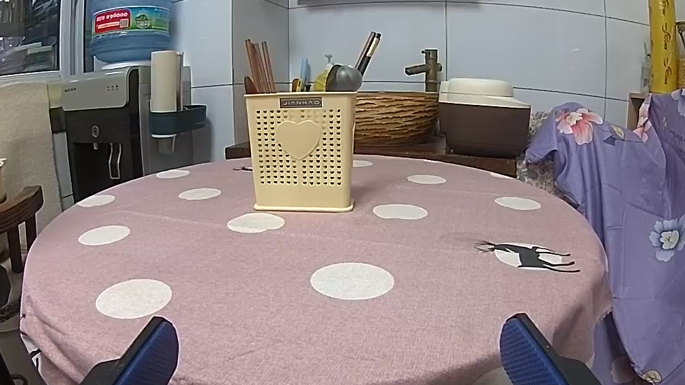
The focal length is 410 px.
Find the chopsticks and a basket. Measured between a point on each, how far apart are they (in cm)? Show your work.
Chopsticks: at (259, 67), depth ≈ 54.8 cm
Basket: at (301, 151), depth ≈ 51.3 cm
Offset in the image plane ≈ 14.4 cm
Depth offset = 54.8 − 51.3 = 3.5 cm
Straight-line distance = √(offset in the image plane² + depth offset²) = √(14.4² + 3.5²) = 14.8 cm
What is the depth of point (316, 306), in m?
0.303
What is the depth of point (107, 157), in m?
1.045
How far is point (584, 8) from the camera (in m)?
1.110
